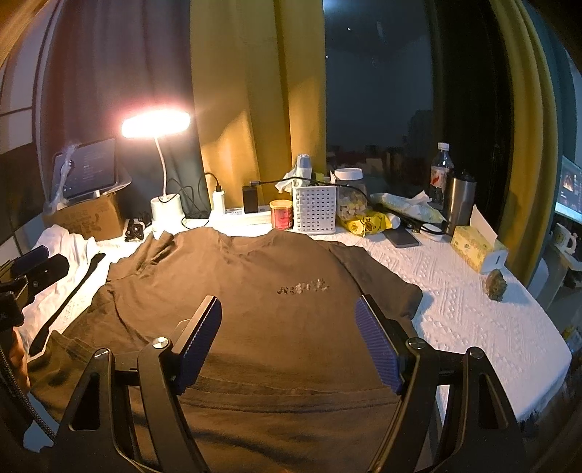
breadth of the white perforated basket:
95 mm
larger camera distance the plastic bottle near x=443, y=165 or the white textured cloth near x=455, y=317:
the plastic bottle
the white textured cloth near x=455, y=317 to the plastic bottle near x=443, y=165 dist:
417 mm
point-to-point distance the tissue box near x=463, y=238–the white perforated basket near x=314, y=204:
348 mm
